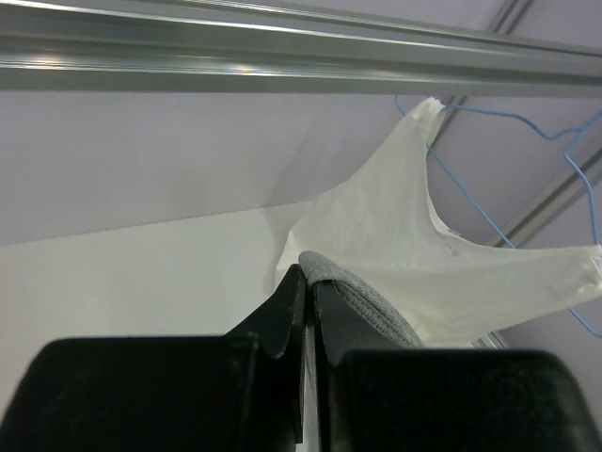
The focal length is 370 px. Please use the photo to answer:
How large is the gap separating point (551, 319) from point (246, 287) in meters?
0.539

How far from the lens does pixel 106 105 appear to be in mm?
463

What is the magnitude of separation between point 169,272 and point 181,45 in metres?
0.536

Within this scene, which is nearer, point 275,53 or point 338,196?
point 275,53

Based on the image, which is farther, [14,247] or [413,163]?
[14,247]

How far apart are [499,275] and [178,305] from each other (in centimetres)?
47.1

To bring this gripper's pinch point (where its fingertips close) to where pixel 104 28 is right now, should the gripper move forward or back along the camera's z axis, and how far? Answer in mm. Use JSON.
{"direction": "back", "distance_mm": 25}

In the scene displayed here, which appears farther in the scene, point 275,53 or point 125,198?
point 125,198

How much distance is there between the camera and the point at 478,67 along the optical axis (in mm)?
224

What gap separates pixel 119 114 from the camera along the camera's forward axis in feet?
1.578

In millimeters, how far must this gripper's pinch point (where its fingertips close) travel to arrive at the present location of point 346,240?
493

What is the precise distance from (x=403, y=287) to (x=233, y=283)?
0.946 ft

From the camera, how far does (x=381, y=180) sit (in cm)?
55.9

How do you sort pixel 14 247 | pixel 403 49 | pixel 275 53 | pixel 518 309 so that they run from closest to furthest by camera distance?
pixel 275 53
pixel 403 49
pixel 518 309
pixel 14 247

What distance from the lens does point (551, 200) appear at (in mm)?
541

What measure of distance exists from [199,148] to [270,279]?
0.259 meters

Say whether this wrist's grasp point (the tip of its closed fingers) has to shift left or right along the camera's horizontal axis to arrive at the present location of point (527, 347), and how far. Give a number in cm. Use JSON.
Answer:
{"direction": "right", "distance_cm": 2.0}

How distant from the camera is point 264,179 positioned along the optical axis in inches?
28.08

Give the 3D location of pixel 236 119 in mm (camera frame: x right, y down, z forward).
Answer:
(-108, -167, 570)

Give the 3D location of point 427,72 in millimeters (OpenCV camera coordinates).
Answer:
(69, -87, 208)

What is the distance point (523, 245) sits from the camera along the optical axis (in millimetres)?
609

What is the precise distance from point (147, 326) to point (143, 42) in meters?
0.507

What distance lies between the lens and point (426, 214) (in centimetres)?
52.0

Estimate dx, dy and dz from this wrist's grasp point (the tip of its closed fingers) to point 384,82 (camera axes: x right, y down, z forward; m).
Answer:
(0.041, -0.097, 0.048)

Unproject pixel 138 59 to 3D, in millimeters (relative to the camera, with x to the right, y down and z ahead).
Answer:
(-63, -63, 137)

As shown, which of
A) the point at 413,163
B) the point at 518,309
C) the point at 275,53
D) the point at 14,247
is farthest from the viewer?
the point at 14,247

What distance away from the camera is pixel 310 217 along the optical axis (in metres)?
0.665
